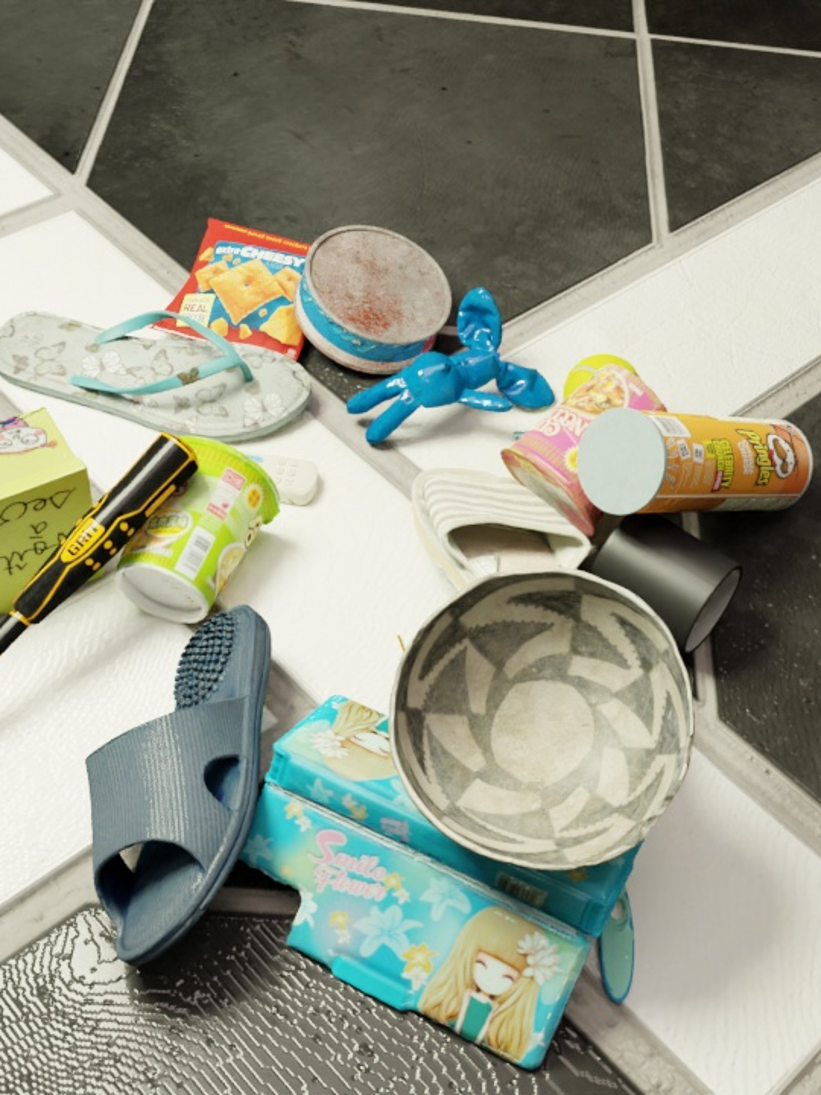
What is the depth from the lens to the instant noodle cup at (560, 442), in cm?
107.8
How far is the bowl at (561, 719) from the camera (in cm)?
83.4
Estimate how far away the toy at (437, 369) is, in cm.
115.7
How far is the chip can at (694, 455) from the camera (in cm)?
105.2
